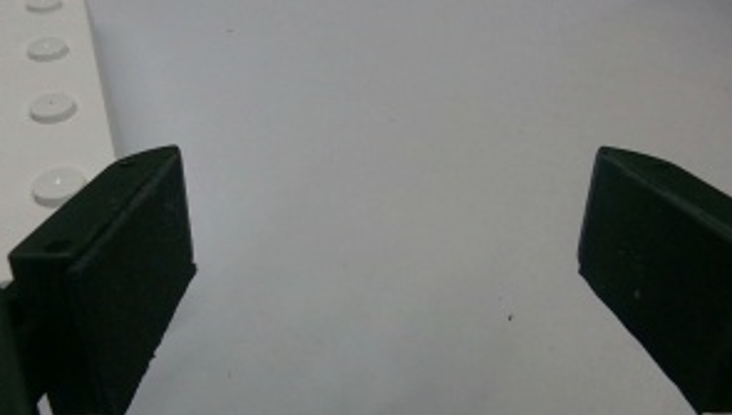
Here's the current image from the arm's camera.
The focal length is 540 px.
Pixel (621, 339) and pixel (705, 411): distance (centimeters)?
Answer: Around 10.1 cm.
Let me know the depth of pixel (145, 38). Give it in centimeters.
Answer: It's roughly 29.0 cm from the lens.
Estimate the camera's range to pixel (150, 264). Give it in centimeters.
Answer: The depth is 8.7 cm.
